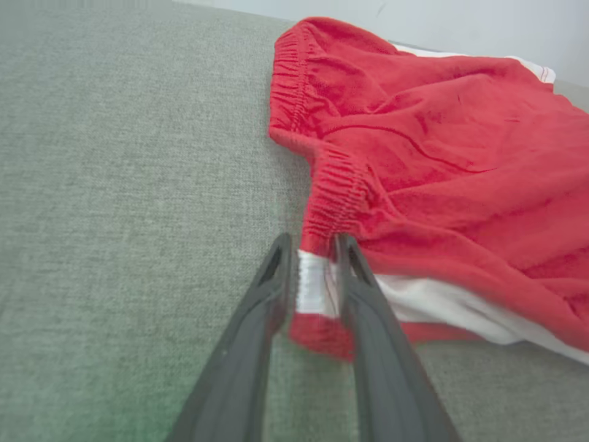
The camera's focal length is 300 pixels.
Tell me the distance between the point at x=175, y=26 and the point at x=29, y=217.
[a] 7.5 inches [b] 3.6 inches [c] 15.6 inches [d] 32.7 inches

[a]

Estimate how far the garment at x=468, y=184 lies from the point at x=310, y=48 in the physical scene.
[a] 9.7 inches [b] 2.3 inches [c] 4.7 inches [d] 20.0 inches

[c]

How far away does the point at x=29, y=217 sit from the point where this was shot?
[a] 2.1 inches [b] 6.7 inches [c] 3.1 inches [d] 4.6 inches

[d]

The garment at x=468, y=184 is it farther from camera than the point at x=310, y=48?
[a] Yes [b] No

[b]

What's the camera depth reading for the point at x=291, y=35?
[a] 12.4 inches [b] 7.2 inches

[b]

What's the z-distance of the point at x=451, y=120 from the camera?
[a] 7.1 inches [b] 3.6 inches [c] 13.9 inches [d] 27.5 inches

[a]

